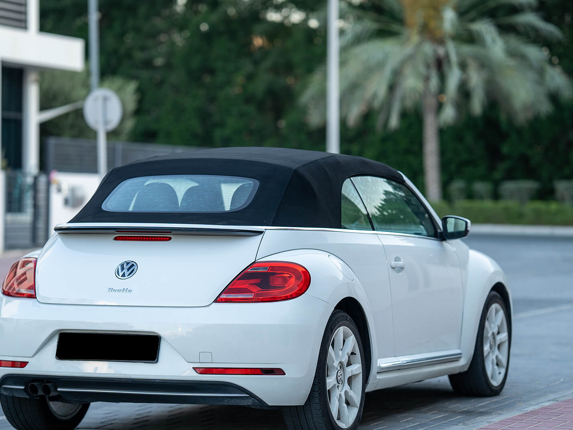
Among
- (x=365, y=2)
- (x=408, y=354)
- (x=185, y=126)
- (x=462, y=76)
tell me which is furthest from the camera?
(x=185, y=126)

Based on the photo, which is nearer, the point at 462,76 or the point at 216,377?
the point at 216,377

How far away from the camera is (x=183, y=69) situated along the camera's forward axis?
183 feet

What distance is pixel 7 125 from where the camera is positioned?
95.9ft

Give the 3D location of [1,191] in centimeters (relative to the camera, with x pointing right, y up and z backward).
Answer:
(-575, 47, -2265)

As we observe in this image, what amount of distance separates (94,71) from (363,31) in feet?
35.7

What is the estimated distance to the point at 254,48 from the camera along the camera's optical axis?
184 ft

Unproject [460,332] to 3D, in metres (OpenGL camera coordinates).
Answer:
(1.11, -0.75, -7.19)

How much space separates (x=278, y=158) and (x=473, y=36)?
109 feet

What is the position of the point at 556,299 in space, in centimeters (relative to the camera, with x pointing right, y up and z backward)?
(364, -114, -1519)

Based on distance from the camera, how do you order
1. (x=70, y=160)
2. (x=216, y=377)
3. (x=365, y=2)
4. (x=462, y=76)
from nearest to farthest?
(x=216, y=377) → (x=70, y=160) → (x=462, y=76) → (x=365, y=2)

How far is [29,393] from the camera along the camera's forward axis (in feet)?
18.5

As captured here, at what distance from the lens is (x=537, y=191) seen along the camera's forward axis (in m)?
42.5

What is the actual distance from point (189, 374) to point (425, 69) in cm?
3227

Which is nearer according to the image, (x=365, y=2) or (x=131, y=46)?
(x=365, y=2)

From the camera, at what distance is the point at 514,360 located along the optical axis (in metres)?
9.39

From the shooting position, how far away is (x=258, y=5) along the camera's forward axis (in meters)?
54.4

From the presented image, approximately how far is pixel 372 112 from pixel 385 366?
4059cm

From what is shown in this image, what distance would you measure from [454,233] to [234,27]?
4926cm

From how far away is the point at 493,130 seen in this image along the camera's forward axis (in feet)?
146

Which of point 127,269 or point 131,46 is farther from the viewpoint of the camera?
point 131,46

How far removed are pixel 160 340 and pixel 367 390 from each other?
1.33m

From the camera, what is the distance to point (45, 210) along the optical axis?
2447 cm
